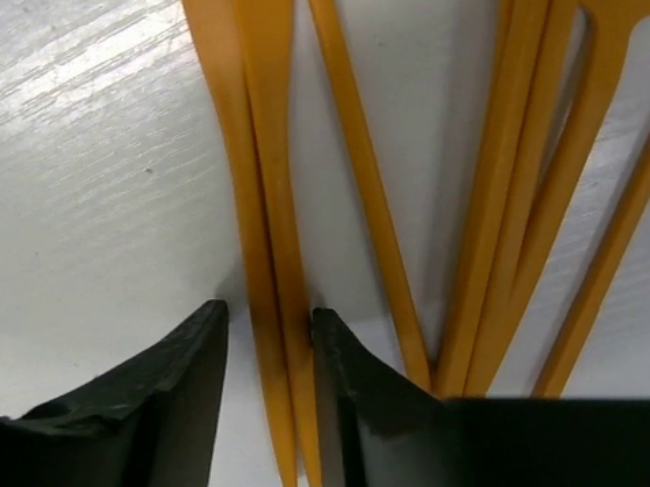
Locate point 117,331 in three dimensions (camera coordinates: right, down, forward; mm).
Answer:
(-60, 25, 151)

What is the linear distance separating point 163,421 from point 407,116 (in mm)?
86

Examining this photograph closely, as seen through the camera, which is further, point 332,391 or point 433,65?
point 433,65

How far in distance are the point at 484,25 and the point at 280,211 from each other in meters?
0.061

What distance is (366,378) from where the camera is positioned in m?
0.091

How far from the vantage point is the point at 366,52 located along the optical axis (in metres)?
0.120

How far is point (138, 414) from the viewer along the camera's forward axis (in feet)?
0.231

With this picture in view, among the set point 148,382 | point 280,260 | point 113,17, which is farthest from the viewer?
point 280,260

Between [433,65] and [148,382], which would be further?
[433,65]

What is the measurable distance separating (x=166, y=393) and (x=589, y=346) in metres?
0.127

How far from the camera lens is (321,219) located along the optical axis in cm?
13.7

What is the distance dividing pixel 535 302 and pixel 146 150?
11.1 centimetres

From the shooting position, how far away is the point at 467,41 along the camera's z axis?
119 millimetres

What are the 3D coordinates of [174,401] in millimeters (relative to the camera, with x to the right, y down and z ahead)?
(-24, 26, 84)

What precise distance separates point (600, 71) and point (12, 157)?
138 mm

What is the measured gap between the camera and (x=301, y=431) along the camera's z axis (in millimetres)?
166

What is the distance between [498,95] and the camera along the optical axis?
120 millimetres

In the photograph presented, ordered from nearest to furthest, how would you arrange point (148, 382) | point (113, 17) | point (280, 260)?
1. point (148, 382)
2. point (113, 17)
3. point (280, 260)

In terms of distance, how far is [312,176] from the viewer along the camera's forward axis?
0.132 metres

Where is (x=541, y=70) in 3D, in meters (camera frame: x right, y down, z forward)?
(0.047, -0.038, 0.119)

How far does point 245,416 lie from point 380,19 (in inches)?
4.73

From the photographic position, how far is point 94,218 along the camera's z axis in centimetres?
13.5

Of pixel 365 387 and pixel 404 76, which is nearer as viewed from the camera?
pixel 365 387
